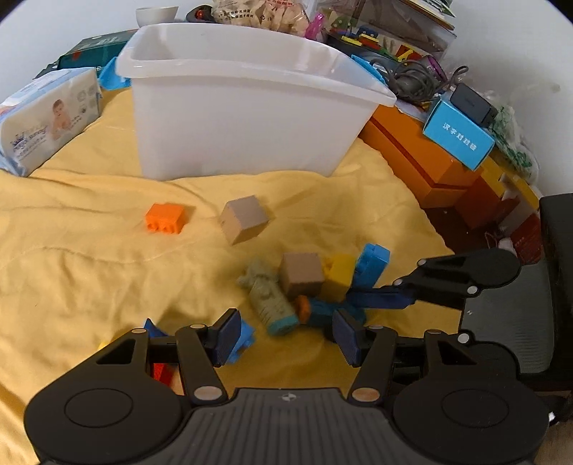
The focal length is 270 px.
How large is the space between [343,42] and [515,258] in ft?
1.74

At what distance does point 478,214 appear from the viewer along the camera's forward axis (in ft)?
1.24

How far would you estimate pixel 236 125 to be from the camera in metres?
0.22

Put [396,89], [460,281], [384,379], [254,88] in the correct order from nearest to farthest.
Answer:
[384,379]
[460,281]
[254,88]
[396,89]

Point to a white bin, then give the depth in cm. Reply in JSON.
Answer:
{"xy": [244, 107], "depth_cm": 20.1}

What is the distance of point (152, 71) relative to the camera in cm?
13.4

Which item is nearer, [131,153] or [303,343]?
[303,343]

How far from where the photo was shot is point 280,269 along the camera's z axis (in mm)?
211

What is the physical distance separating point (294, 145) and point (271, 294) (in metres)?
0.16

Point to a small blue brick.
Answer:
(240, 340)

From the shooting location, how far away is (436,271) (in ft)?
0.58

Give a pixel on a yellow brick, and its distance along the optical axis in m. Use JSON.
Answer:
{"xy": [338, 272], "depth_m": 0.208}

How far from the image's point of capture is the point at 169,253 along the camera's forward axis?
20.4 cm

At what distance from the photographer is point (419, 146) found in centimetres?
33.5

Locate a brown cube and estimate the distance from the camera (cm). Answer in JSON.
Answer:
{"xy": [301, 274], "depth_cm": 20.1}

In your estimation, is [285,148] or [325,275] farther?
[285,148]

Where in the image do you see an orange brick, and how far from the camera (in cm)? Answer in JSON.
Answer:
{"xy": [167, 218], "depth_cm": 20.5}

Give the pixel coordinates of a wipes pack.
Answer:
(47,122)

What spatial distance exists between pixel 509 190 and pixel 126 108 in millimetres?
626

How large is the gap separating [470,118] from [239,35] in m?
0.33

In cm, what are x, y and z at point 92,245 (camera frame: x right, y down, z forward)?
(-16.3, -0.7, 18.2)

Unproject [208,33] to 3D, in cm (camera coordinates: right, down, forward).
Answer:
(-9.7, -27.3, 23.5)

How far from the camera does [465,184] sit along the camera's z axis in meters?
0.36
